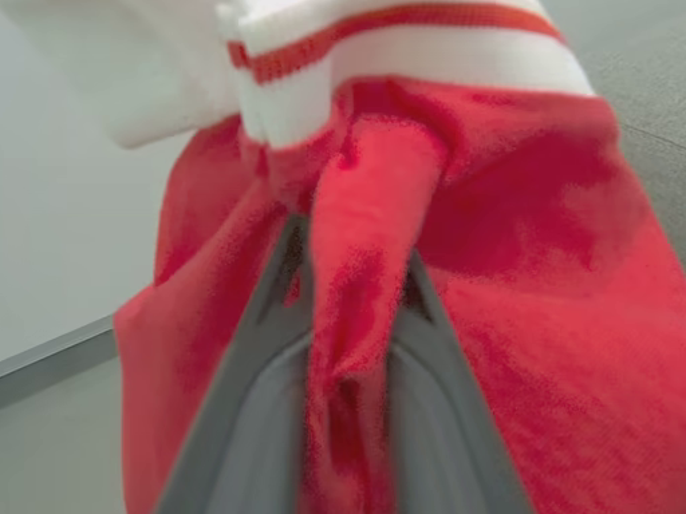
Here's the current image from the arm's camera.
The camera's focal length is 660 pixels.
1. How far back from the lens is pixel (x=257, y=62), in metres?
It's 0.09 metres away.
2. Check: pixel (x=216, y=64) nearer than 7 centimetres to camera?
no
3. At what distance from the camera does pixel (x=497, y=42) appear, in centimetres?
Close to 10 centimetres.
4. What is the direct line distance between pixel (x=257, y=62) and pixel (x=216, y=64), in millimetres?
About 14 millimetres.
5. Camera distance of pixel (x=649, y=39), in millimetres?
I'd say 606 millimetres.
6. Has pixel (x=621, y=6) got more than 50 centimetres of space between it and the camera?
yes
